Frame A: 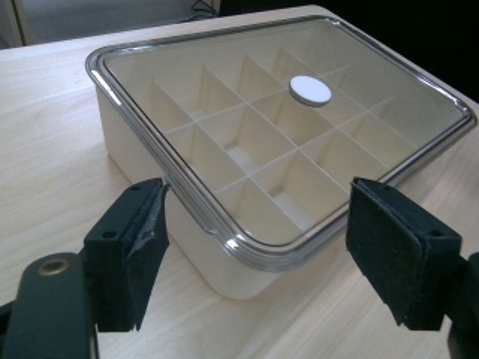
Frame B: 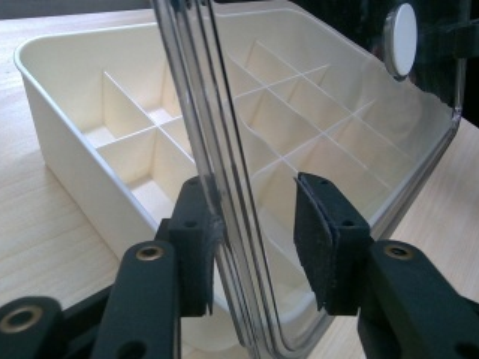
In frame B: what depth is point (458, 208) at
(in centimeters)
34.9cm.

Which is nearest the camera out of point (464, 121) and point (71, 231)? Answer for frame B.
Point (71, 231), by the look of it.

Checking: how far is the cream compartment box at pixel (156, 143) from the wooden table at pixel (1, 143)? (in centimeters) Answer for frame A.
Straight line: 16.3cm.

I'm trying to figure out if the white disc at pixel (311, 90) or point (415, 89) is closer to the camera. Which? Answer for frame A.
The white disc at pixel (311, 90), I think.

